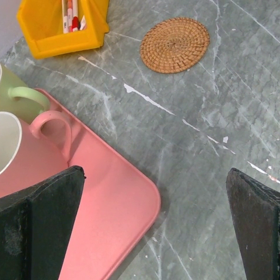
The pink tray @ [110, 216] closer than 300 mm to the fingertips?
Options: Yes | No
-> Yes
